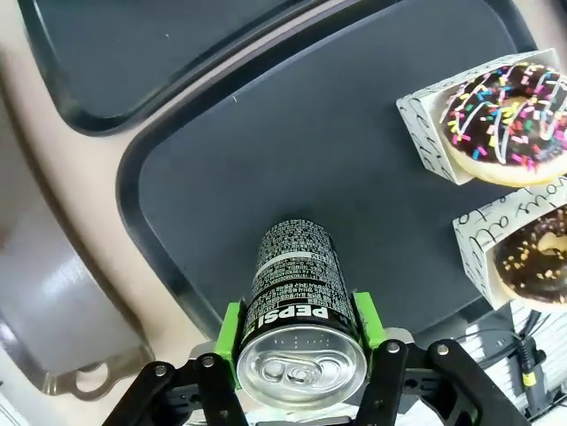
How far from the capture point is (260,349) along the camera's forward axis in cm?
10.4

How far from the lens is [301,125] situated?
0.677ft

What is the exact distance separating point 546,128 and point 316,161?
0.14 meters

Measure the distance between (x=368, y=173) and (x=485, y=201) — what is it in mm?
97

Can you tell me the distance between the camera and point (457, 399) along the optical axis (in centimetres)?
7.5

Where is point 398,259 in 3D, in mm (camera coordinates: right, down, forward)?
(87, 32, 230)

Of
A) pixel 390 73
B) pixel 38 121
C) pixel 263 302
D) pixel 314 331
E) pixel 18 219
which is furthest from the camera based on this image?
pixel 18 219

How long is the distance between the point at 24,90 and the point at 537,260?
42.8cm

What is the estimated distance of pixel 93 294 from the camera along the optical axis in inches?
10.49

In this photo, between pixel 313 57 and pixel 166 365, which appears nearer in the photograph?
pixel 166 365

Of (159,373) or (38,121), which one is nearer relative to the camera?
(159,373)

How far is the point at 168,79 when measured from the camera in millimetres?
203

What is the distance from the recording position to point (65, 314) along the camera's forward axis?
0.923ft

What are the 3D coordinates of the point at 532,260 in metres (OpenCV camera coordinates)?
(0.158, 0.027, 0.159)

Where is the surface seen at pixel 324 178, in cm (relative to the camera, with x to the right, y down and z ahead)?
(2.8, -2.6, 21.6)

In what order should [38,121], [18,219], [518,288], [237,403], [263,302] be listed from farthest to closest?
[18,219], [38,121], [518,288], [263,302], [237,403]

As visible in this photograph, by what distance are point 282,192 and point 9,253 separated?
0.32 meters

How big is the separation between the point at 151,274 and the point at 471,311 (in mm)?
277

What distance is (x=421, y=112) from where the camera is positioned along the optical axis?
0.522ft

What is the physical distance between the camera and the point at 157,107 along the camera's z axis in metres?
0.21

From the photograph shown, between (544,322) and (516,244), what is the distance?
0.42 m

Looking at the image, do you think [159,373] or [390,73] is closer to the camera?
[159,373]

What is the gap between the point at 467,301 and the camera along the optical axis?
239 mm
